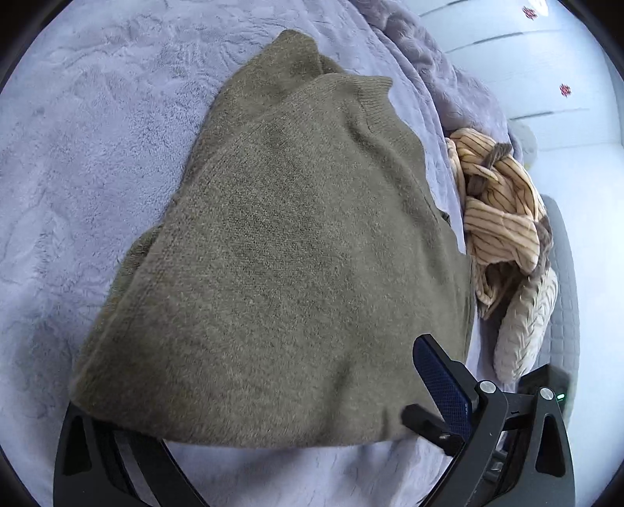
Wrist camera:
- the surface at (x=155, y=330) z-depth (centimetres): 6.1
- which nearer the surface at (x=388, y=196) or the surface at (x=350, y=139): surface at (x=350, y=139)
- depth to the surface at (x=115, y=239) (centimetres): 6.8
- farthest of the surface at (x=514, y=233) and the surface at (x=381, y=431): surface at (x=514, y=233)
- the surface at (x=325, y=285)–the surface at (x=350, y=139) distance (centimetres): 9.5
